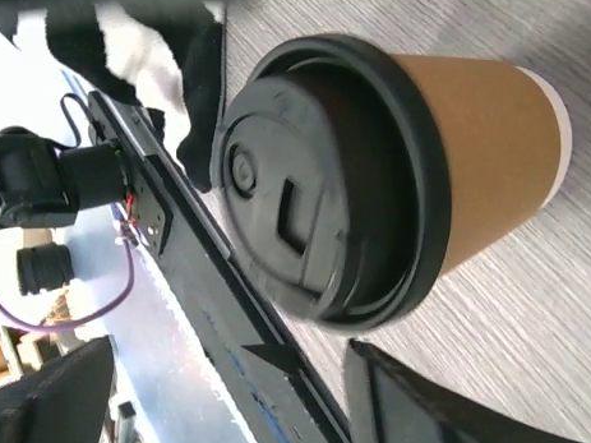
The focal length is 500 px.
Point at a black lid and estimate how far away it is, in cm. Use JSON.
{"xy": [329, 165], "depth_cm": 12.1}
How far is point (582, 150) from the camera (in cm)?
16.7
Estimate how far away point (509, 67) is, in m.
0.165
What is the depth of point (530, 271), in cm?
19.6
